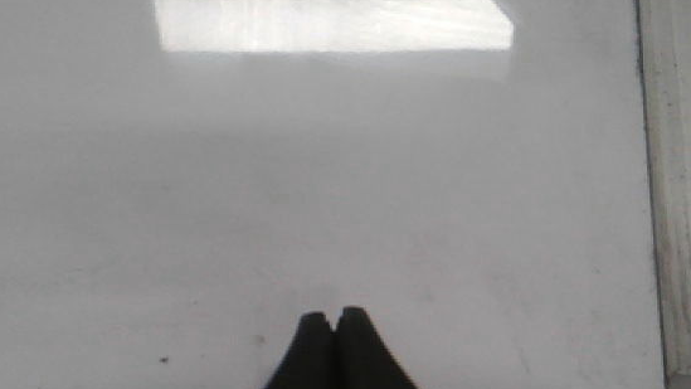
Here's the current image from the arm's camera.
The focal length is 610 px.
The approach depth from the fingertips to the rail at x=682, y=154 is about 2 inches.
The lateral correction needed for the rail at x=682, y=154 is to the right.
